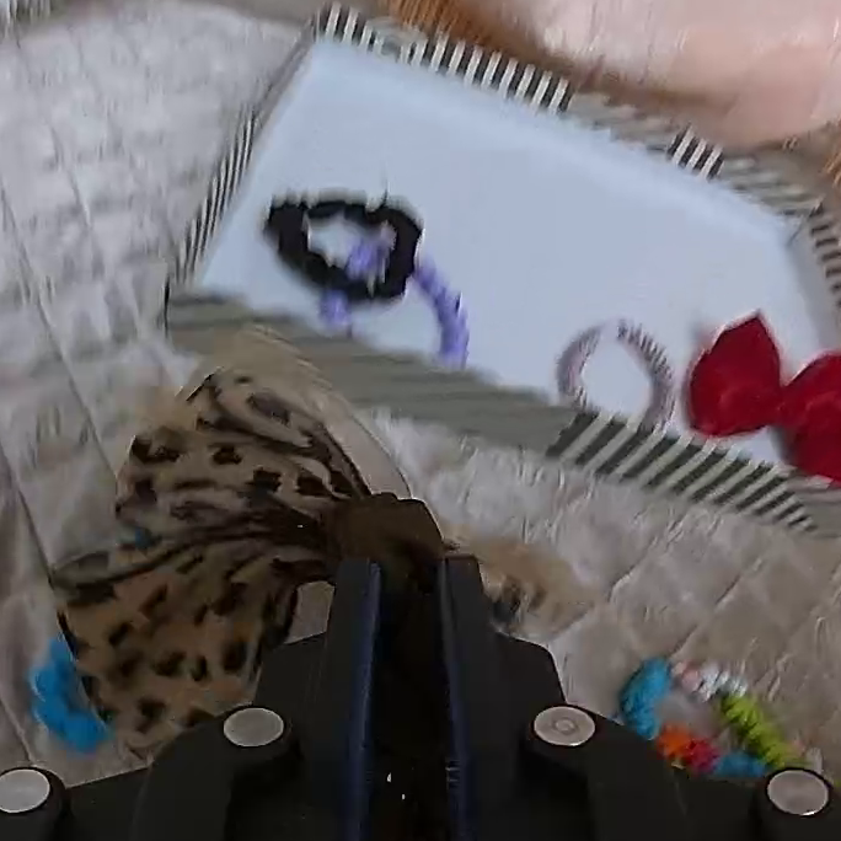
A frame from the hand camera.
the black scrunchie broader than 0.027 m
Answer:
Yes.
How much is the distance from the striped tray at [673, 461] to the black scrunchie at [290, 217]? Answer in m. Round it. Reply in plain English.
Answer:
Going straight from the striped tray at [673, 461] to the black scrunchie at [290, 217] covers 0.18 m.
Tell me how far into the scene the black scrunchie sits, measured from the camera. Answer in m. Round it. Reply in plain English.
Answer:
The black scrunchie is at a depth of 0.30 m.
